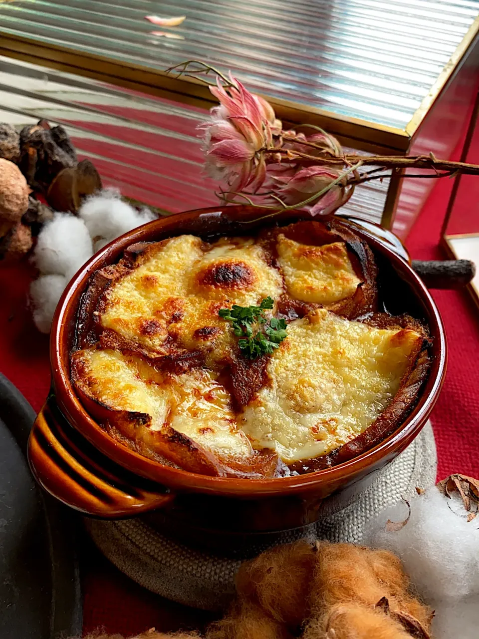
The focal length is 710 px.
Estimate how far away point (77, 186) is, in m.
0.416
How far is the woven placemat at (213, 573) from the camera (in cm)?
29.9
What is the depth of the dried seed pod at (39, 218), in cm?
40.2
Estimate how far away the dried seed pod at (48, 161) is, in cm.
41.3
